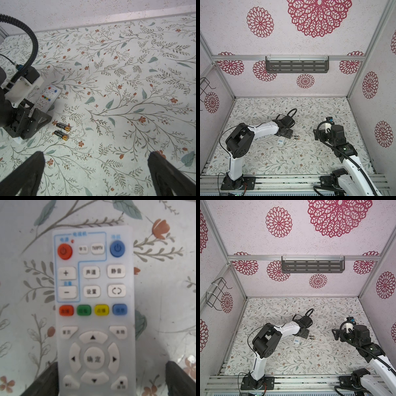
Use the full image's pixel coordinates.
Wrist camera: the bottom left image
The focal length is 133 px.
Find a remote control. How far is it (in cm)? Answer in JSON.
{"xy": [94, 319], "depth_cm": 7.7}
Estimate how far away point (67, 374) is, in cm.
7.7
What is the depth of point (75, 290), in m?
0.076
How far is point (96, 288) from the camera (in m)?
0.075
